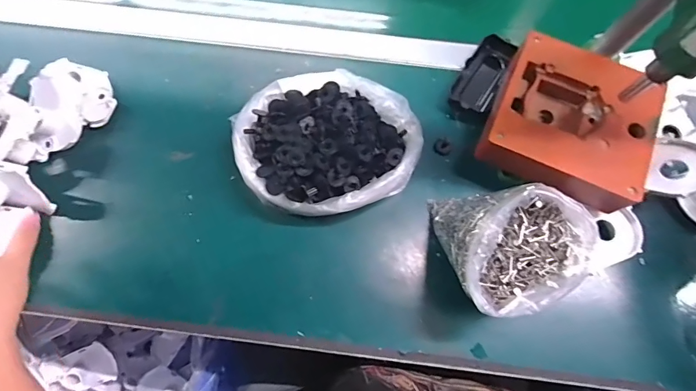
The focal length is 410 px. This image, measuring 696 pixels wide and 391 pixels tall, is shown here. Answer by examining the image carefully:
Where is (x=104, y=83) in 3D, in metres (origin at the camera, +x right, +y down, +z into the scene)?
(-0.292, -0.135, 0.467)

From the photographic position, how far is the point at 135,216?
0.43 m

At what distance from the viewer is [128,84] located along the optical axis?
473 millimetres

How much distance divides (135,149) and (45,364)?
1.299 ft

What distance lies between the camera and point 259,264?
17.33 inches

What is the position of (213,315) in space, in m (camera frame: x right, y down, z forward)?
(-0.140, 0.125, 0.413)

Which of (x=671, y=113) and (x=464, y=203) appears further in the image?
(x=671, y=113)

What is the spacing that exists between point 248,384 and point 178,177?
321 mm

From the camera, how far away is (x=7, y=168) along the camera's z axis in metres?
0.37

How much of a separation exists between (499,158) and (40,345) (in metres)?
0.70

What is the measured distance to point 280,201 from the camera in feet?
1.35

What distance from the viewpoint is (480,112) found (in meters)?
0.48

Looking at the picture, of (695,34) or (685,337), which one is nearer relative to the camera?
(695,34)

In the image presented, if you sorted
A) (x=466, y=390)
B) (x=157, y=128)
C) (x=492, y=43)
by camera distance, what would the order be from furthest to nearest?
(x=492, y=43) → (x=157, y=128) → (x=466, y=390)

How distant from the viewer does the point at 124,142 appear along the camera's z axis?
454 mm

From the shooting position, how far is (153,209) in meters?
0.43

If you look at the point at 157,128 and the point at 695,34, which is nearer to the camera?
the point at 695,34

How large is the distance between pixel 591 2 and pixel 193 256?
109.2 centimetres

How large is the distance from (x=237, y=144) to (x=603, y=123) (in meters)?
0.38

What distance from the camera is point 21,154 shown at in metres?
0.42

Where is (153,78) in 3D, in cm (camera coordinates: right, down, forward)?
(-23.8, -14.4, 48.2)

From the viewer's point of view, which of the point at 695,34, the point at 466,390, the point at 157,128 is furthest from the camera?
the point at 157,128

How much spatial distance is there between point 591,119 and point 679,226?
0.15 m
